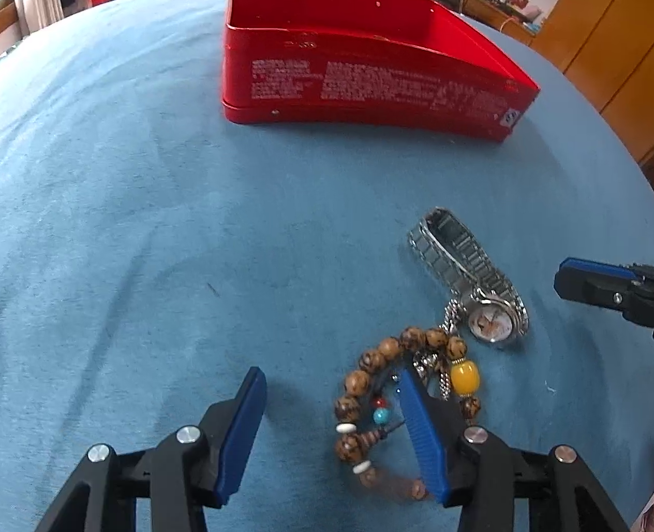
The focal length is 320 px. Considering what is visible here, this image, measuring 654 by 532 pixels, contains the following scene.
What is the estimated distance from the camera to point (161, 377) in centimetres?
11.3

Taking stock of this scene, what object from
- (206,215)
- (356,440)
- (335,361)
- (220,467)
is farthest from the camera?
(206,215)

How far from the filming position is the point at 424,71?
0.177 meters

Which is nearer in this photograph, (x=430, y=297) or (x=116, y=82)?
(x=430, y=297)

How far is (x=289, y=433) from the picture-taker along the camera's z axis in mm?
113

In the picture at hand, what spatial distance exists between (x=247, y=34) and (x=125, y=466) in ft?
0.641

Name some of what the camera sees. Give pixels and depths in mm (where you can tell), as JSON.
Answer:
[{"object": "red tin", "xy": [374, 81], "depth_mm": 181}, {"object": "bead bracelet", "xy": [384, 372]}, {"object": "silver watch", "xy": [466, 273], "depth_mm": 147}]

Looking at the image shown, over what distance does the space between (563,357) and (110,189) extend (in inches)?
11.52

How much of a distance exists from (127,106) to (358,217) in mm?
195

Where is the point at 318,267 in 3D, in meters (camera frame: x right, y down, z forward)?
(-0.004, 0.000, 0.150)

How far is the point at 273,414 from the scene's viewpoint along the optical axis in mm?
116

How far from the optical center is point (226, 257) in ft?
0.470

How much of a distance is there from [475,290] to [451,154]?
0.407ft

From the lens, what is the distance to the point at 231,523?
0.295 ft

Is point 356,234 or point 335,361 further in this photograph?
point 356,234

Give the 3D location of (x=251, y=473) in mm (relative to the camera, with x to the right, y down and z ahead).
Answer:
(-30, 80, 102)

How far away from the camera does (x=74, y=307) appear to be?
116 mm

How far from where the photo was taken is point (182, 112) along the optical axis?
0.187m
